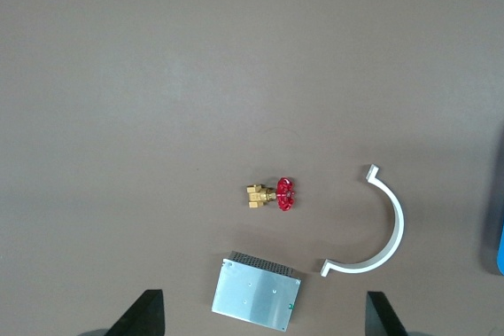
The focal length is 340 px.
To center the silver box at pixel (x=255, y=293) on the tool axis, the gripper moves 4.0 centimeters left and 15.7 centimeters down.
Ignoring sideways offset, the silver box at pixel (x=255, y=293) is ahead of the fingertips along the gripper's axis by 38.2 centimeters.
